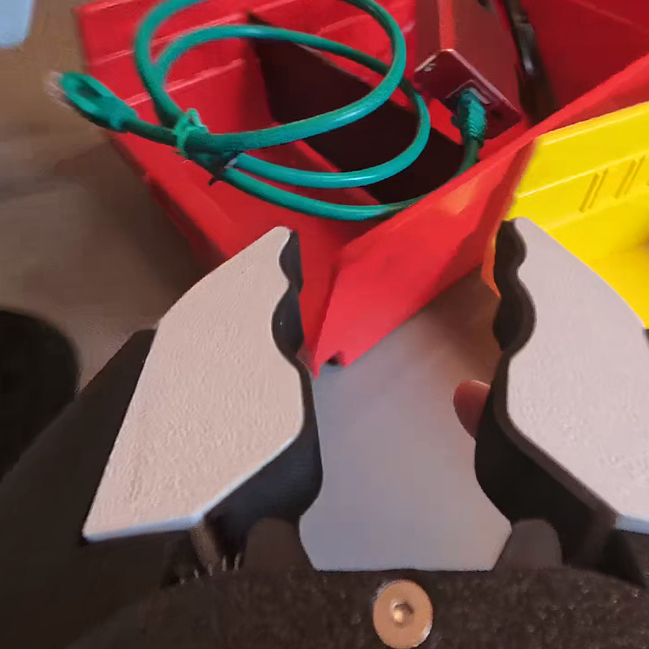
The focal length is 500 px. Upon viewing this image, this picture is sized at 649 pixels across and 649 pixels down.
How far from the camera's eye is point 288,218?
1.009 ft

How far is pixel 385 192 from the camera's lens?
28.1cm

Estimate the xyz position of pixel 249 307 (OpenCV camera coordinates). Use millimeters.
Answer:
(-14, -4, 100)

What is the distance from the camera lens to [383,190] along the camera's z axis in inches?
11.05

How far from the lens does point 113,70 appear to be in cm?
27.3

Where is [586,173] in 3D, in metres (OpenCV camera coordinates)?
(0.120, -0.069, 0.207)

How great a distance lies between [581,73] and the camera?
0.305m

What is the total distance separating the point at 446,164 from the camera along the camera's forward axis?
239 millimetres

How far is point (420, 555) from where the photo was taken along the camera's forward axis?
208 millimetres

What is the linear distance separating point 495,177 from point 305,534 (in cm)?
16.3

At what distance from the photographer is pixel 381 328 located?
24.5 centimetres

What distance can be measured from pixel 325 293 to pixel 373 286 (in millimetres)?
24

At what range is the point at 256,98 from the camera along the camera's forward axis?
33.3 centimetres

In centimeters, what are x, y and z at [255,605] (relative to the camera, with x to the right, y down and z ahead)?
(-0.6, 2.7, 5.6)
